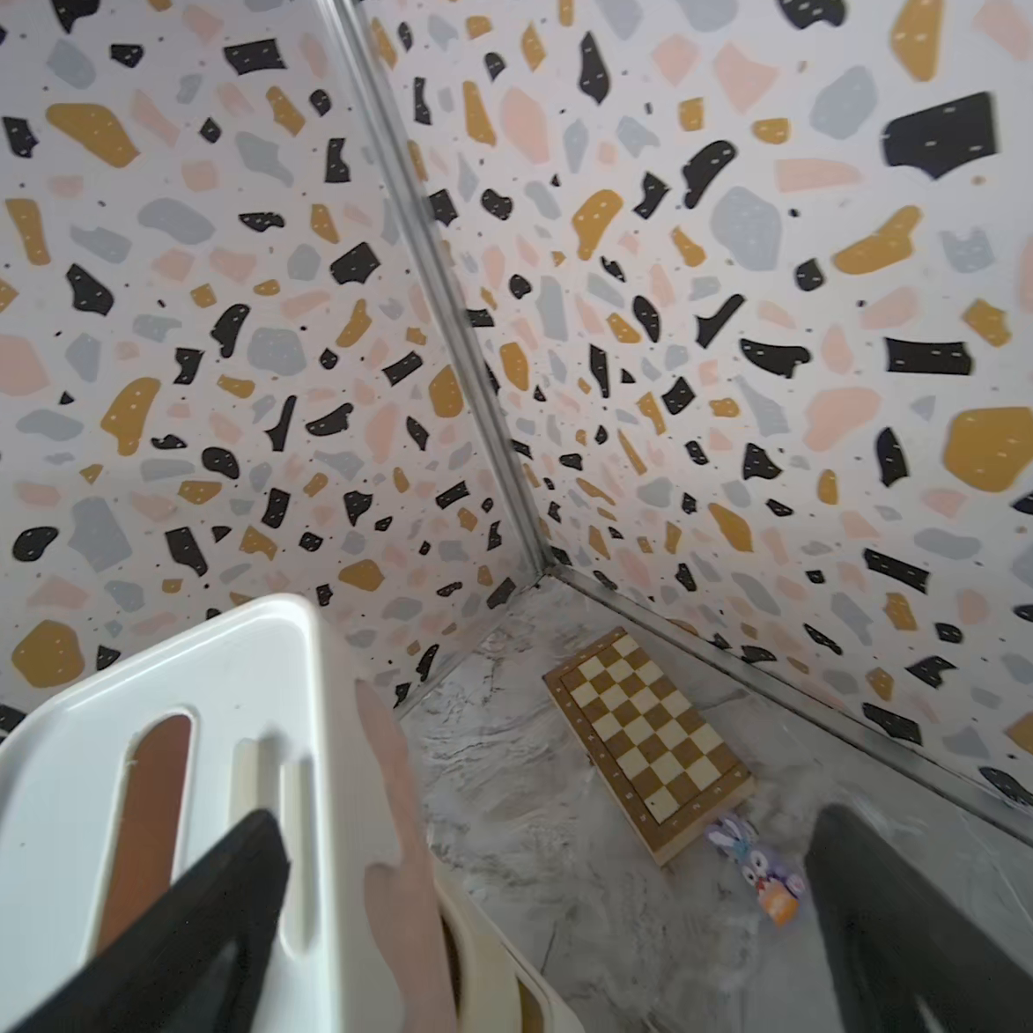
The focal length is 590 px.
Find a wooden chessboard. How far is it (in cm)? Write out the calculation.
Position in the image: (664, 759)
Opposite edges: (586, 648), (707, 822)
Size in pixels = √((707 − 586)² + (822 − 648)²) = 212 px
Actual size ≈ 23.3 cm
Distance from the camera = focal length × actual size ÷ size in pixels = 590 × 23.3 ÷ 212 = 64.8 cm
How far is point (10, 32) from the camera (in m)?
0.47
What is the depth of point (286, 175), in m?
0.61
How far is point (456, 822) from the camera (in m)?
0.65
